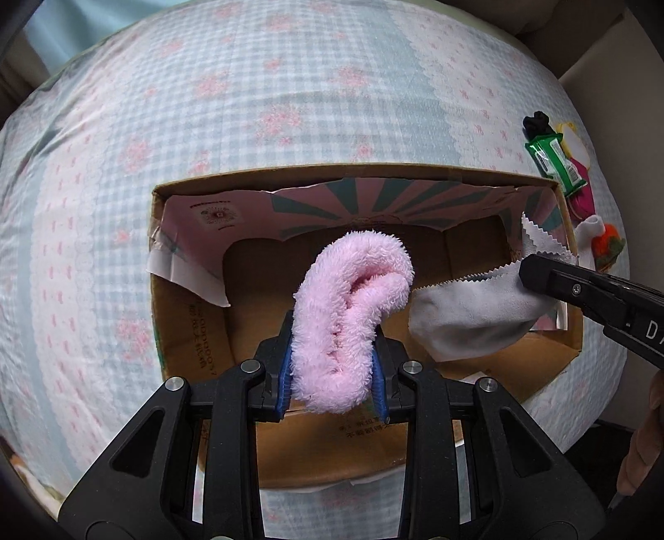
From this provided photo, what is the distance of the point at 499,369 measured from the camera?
0.551ft

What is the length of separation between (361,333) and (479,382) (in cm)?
4.6

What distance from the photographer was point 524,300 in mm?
108

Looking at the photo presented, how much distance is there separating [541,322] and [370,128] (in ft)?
0.897

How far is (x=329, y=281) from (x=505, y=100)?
0.443 metres

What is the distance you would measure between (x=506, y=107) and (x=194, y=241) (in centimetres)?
45.8

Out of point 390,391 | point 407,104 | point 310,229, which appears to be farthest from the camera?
point 407,104

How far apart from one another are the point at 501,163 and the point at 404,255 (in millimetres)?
282

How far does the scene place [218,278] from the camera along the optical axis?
176 millimetres

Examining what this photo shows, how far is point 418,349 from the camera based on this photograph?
208mm

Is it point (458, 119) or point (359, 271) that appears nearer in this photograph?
point (359, 271)

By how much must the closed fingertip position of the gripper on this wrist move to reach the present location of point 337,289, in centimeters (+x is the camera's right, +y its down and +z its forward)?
(0.2, -2.2, -3.8)

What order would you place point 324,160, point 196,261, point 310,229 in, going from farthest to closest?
point 324,160 > point 310,229 > point 196,261

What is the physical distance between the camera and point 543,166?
27.4 centimetres

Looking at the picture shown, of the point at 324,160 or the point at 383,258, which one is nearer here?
the point at 383,258

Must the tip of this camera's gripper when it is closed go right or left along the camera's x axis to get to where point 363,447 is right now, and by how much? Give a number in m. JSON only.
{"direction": "right", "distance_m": 0.019}

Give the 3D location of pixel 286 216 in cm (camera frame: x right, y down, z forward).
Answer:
(-3.1, -2.6, 16.8)

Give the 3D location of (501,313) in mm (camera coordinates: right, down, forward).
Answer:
(94, 33, 118)

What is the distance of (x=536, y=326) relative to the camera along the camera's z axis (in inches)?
7.81

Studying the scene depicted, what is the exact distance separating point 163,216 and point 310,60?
0.272 metres

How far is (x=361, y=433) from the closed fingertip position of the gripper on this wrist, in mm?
86

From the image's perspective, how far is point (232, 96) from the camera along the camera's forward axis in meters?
0.232

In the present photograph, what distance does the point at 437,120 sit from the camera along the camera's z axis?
0.863 feet

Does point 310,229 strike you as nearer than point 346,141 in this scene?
Yes

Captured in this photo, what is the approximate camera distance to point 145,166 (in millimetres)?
208

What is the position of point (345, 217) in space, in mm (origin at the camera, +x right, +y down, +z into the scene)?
(10, -28, 195)

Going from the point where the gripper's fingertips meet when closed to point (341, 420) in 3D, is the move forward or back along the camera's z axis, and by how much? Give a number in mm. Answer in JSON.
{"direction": "forward", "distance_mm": 27}
